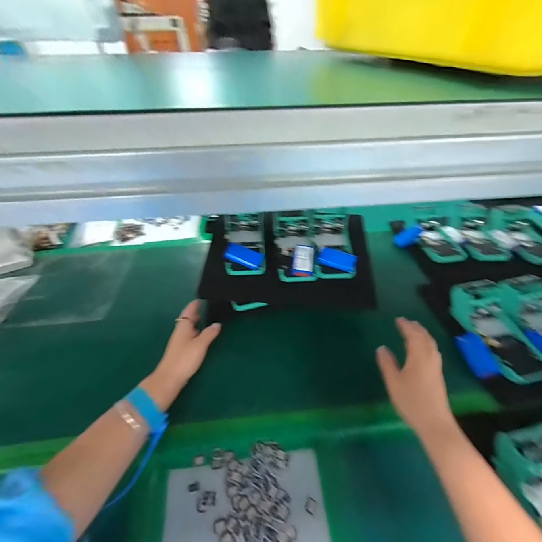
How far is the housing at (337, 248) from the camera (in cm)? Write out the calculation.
Opposite edges: (331, 210), (337, 278)
True size: about 14.5 cm
Size in the image = sqrt((337 - 331)^2 + (278 - 210)^2) = 68 px
Focal length: about 260 px
Depth = focal length * true size / size in the image = 260 * 14.5 / 68 = 55.4 cm
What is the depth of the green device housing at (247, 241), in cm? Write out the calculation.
Opposite edges: (244, 214), (244, 276)
True size: about 13.0 cm
Size in the image = 276 - 214 = 62 px
Depth = focal length * true size / size in the image = 260 * 13.0 / 62 = 54.5 cm
